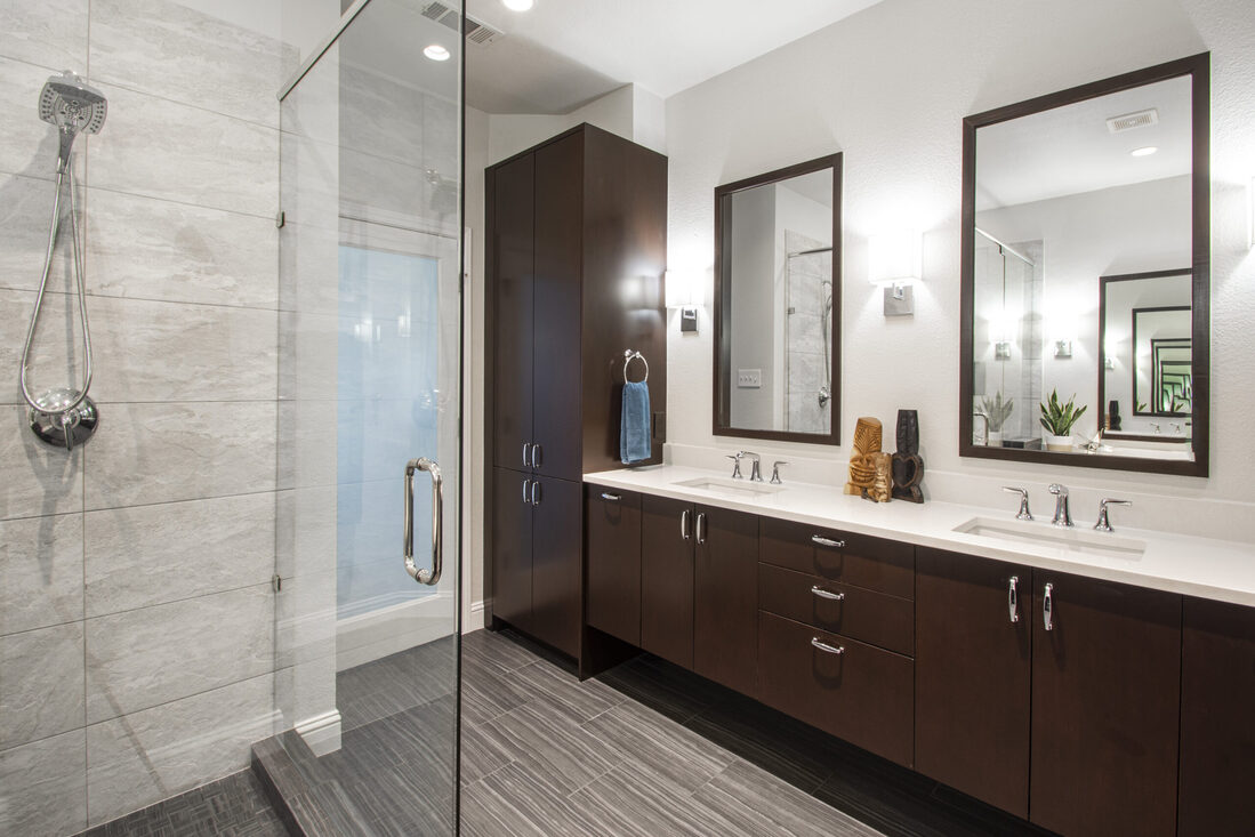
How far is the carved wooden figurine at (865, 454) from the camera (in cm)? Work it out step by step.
Edge pixels: (878, 419), (866, 498)
Actual size ~ 31.1 cm
Size in pixels = sqrt((878 - 866)**2 + (498 - 419)**2) = 80 px
Focal length ~ 590 px
Depth = focal length * actual size / size in pixels = 590 * 31.1 / 80 = 229.4 cm
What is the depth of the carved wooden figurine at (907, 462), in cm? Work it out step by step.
Edge pixels: (907, 409), (907, 501)
Actual size ~ 34.4 cm
Size in pixels = 501 - 409 = 92 px
Depth = focal length * actual size / size in pixels = 590 * 34.4 / 92 = 220.6 cm
